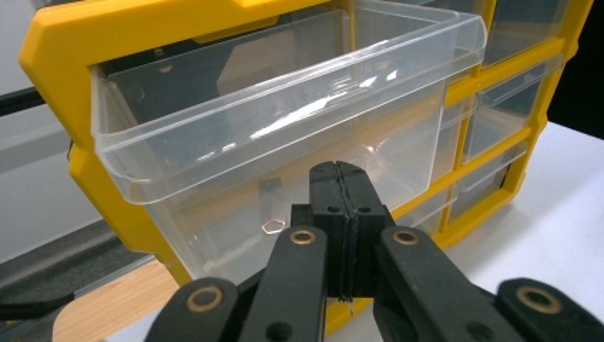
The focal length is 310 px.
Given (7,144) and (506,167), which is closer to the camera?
(506,167)

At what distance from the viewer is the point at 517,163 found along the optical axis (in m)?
0.372

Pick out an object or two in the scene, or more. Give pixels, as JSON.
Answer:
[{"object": "pulled-out drawer", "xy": [285, 134]}]

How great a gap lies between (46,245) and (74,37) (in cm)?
155.1

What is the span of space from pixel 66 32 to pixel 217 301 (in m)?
0.098

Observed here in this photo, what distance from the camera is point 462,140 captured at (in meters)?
0.278

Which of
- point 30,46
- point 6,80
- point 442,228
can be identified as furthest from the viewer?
point 6,80

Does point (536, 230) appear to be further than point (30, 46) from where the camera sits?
Yes

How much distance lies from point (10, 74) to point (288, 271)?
50.57 inches

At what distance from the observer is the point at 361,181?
0.340ft

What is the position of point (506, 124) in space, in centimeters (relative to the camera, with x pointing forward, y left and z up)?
(31.2, -20.7, 4.7)

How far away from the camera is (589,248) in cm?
34.7

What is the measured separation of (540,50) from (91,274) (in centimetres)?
148.8

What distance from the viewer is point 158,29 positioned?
0.109 metres

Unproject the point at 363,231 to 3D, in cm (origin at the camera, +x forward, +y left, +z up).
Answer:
(8.3, -1.6, -1.6)

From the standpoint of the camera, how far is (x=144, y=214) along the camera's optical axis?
140 millimetres

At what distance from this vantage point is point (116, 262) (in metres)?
1.235

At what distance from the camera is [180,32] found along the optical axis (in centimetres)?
11.3
